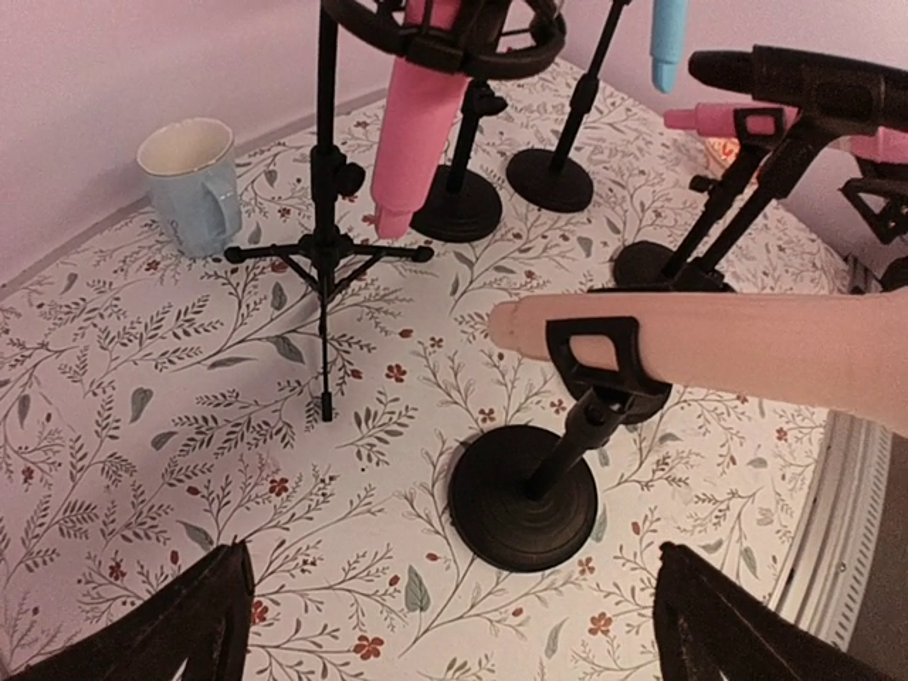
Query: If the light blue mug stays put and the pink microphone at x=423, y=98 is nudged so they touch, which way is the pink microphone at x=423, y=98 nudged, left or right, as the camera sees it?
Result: left
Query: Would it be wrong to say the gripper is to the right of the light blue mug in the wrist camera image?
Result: no
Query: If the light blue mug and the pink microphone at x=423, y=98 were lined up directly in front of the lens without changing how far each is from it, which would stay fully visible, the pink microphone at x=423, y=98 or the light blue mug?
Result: the pink microphone
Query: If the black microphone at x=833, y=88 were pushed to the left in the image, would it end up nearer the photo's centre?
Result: yes
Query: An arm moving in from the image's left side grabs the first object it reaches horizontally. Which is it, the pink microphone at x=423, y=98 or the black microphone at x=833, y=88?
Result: the pink microphone
